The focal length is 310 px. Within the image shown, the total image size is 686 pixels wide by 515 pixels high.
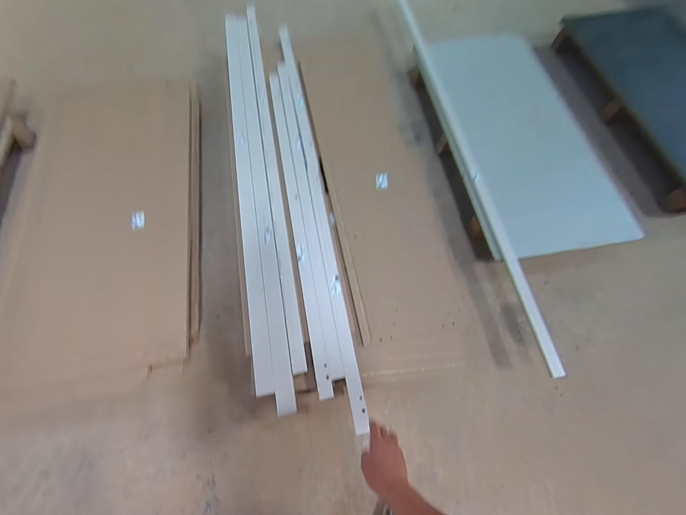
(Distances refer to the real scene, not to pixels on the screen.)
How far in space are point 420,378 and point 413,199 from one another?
62.5cm

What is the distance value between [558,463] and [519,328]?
404 mm

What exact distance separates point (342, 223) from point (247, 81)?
31.94 inches

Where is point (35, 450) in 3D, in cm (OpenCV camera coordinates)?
(-96.3, 60.4, 96.1)

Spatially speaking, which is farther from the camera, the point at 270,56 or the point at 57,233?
the point at 270,56

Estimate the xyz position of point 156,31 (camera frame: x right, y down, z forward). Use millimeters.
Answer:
(-1005, -1216, 1657)

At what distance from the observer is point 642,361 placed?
3.380 feet

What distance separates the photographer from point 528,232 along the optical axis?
1392 mm

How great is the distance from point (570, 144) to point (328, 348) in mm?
1159

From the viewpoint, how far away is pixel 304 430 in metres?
0.983

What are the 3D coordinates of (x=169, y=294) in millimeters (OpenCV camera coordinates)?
(-567, 119, 1002)

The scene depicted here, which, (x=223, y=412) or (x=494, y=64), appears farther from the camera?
(x=494, y=64)

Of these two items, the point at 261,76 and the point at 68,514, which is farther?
the point at 261,76

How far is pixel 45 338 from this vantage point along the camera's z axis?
97.4cm

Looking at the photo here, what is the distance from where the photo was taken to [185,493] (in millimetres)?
927

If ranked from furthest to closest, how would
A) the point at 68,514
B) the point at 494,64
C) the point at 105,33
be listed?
the point at 105,33 → the point at 494,64 → the point at 68,514

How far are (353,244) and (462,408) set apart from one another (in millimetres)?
654

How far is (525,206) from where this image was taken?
1399 mm

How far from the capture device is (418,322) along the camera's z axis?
924 mm

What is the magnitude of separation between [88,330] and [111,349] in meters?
0.100

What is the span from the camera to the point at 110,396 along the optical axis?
3.258ft

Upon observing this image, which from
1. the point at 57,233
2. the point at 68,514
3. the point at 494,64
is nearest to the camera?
the point at 68,514

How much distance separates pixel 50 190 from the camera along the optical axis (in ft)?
3.892
